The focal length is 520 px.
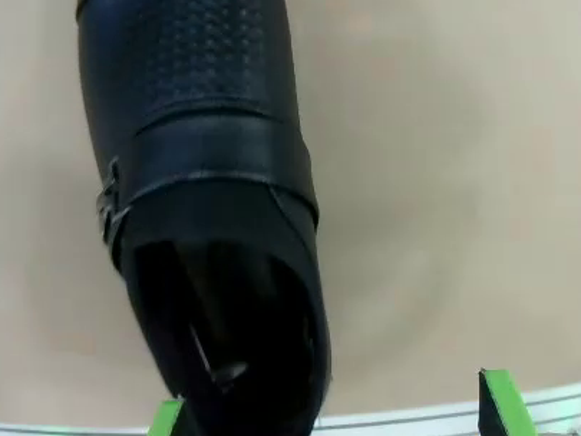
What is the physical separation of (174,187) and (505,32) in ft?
0.580

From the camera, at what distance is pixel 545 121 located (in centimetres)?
24.3

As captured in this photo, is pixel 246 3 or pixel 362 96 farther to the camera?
pixel 362 96

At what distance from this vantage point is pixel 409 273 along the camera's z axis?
26.8 cm

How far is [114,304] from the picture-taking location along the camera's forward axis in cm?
26.6

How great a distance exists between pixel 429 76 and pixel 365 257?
0.096 m

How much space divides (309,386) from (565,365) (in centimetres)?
20.8

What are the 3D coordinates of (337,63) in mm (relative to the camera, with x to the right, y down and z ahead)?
(21, -71, 231)

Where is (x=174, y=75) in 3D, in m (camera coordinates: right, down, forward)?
(-0.039, -0.047, 0.166)

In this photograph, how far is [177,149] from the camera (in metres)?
0.156

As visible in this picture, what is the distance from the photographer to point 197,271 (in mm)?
181

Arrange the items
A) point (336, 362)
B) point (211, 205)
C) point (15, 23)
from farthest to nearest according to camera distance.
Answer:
point (336, 362) → point (15, 23) → point (211, 205)

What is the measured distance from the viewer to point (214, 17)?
0.169 m

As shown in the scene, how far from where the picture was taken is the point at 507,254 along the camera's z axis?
267 mm

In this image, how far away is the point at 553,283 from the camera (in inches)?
10.82

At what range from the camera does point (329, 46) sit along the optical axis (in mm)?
228

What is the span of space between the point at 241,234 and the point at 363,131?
11.5cm

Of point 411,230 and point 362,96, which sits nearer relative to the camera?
point 362,96

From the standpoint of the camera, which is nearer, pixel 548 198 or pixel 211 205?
pixel 211 205

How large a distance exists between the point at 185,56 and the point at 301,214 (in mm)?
66

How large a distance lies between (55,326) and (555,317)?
0.961 feet

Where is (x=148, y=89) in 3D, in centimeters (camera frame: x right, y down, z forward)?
(-4.8, -4.3, 16.8)

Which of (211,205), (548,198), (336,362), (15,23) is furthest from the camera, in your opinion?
(336,362)
